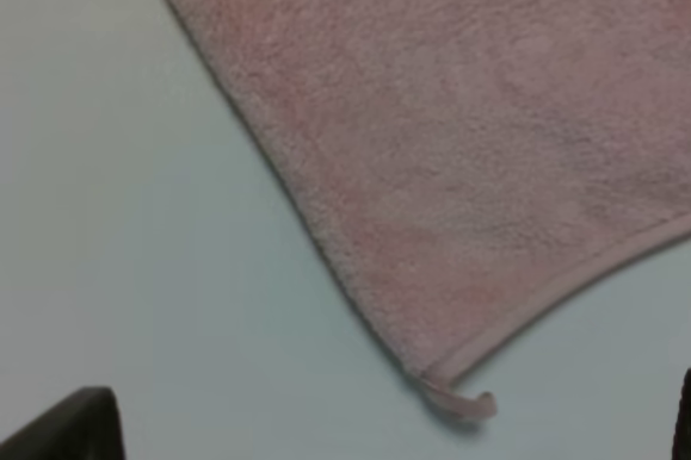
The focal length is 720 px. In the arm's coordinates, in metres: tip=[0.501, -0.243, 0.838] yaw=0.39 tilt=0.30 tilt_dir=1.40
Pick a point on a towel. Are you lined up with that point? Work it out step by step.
Towel: at (486, 128)
Going straight down, the gripper lands at: (339, 301)
Error right in the picture ≈ 0.041 m
Error up in the picture ≈ 0.051 m
Picture right, in the arm's axes = (cos(yaw), sin(yaw)) = (cos(0.39), sin(0.39)) = (0.925, 0.380)
Picture up, in the arm's axes = (-sin(yaw), cos(yaw)) = (-0.380, 0.925)
Move = error right × picture right + error up × picture up = 0.041 × (0.925, 0.380) + 0.051 × (-0.380, 0.925) = (0.019, 0.063) m
Target = tip + move = (0.501, -0.243) + (0.019, 0.063) = (0.520, -0.180) m
Distance to move = √(0.019² + 0.063²) = 0.066 m
Lined up (within 0.02 m)? 0.066 ≥ 0.02, so no
